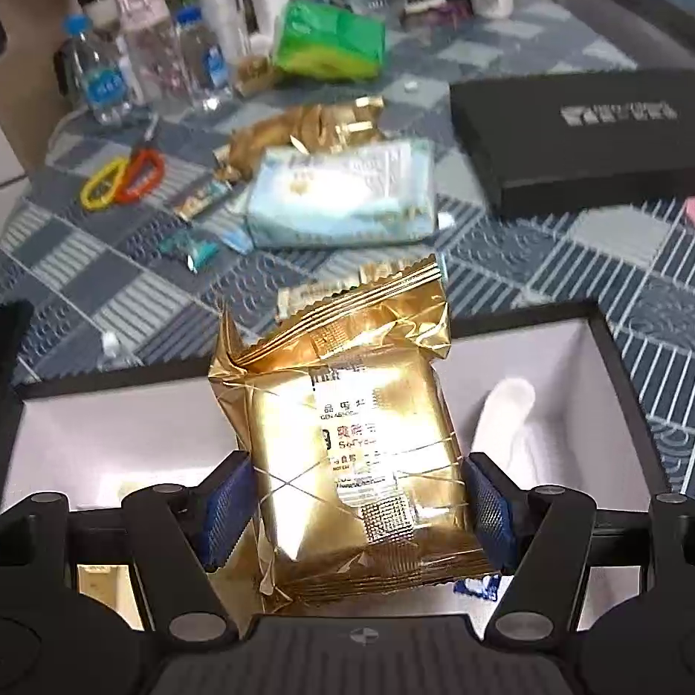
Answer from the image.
how long is the pale blue tissue pack at (365, 193) actually, not in the image
(A) 330 millimetres
(B) 153 millimetres
(C) 710 millimetres
(D) 1530 millimetres
-> (B) 153 millimetres
Guess how far the gold packet at (336, 408) is from the lens.
(A) 269 millimetres
(B) 134 millimetres
-> (B) 134 millimetres
Let me know the depth of the black box at (551, 143).
(A) 252 millimetres
(B) 464 millimetres
-> (B) 464 millimetres
